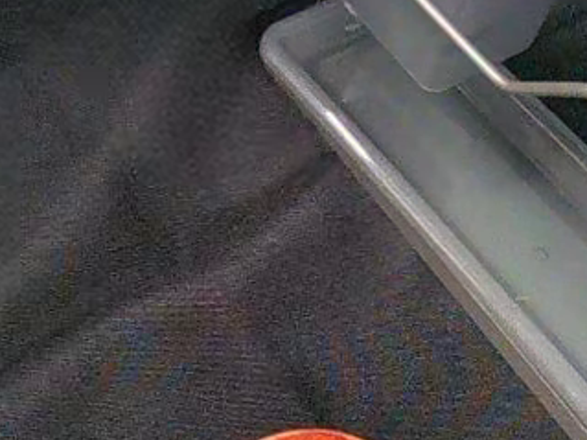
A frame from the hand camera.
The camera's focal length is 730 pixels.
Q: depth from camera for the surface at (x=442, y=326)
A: The depth is 23.0 centimetres.
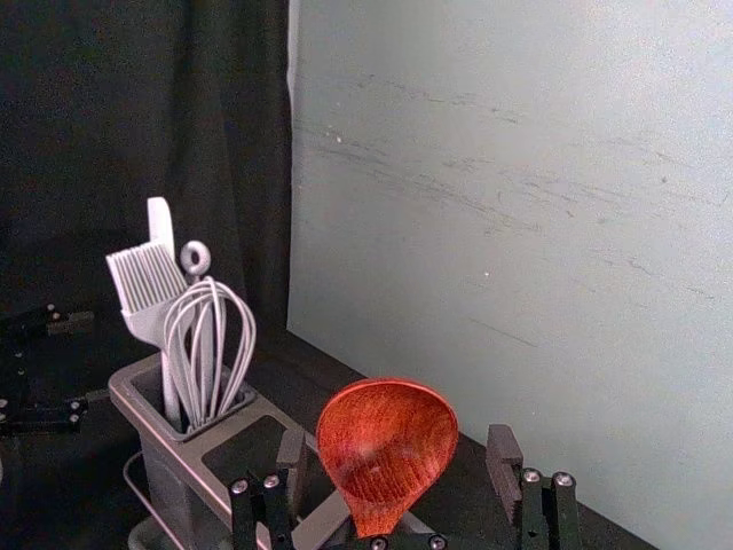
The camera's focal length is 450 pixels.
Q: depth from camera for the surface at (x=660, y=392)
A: The depth is 64.1 centimetres.
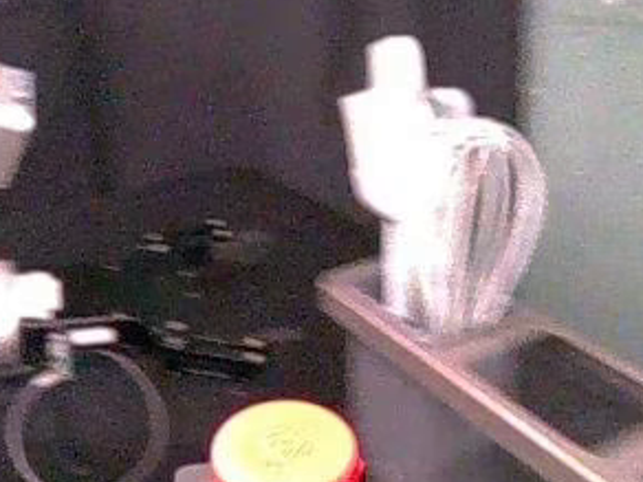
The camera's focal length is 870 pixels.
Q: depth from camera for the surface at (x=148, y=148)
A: The depth is 91.8 centimetres.
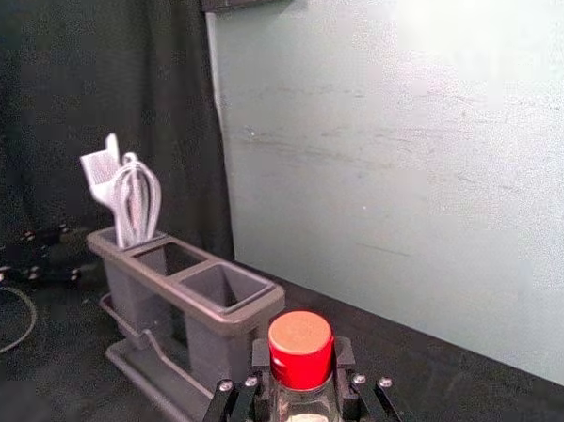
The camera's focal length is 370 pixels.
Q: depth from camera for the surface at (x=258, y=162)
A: The depth is 98.8 centimetres.
